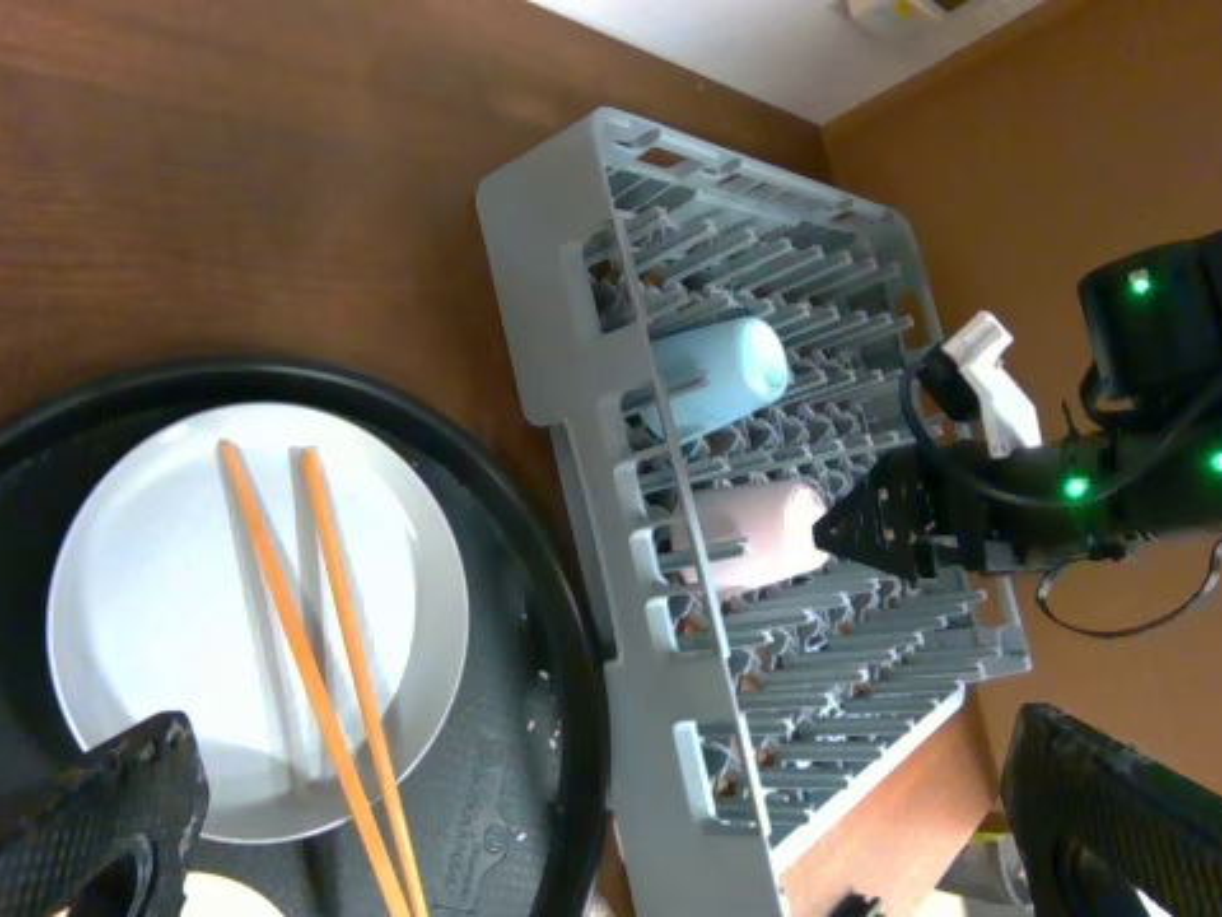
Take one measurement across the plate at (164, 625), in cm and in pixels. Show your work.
Real size ≈ 18.6 cm
Opposite edges: (91, 493), (432, 738)
Apparent size = sqrt((432 - 91)^2 + (738 - 493)^2) = 420 px
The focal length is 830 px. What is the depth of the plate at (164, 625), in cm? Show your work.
Depth = focal length * real size / apparent size = 830 * 18.6 / 420 = 36.8 cm
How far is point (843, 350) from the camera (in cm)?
75.1
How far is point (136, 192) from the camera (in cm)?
37.8
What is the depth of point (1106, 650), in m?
0.82
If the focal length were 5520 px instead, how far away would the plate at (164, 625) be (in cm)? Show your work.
Depth = focal length * real size / apparent size = 5520 * 18.6 / 420 = 244.5 cm
